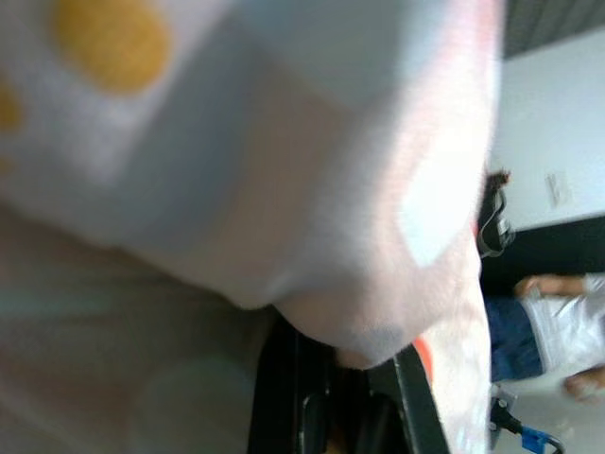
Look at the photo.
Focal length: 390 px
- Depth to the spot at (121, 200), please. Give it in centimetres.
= 7
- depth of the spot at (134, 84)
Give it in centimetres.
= 7
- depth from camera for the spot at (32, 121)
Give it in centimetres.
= 7
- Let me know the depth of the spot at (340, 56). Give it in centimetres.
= 7
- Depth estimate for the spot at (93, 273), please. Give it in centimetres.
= 8
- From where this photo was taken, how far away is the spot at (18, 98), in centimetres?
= 7
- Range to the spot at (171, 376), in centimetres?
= 8
